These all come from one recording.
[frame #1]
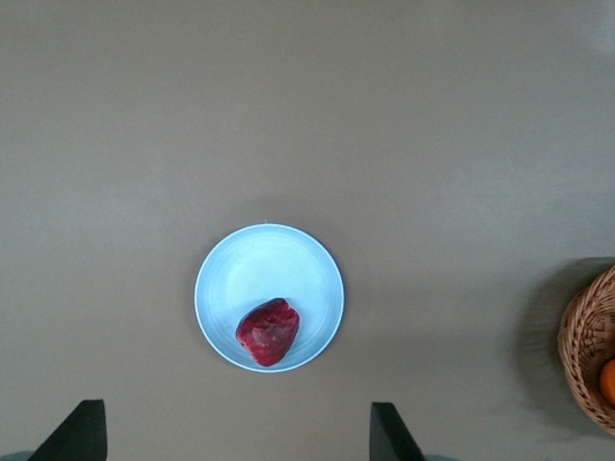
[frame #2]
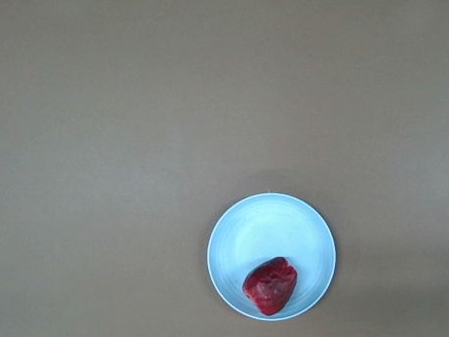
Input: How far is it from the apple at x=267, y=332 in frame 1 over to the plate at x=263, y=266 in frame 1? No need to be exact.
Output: The distance is about 108 mm.
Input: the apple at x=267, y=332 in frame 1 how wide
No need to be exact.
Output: 77 mm, roughly.
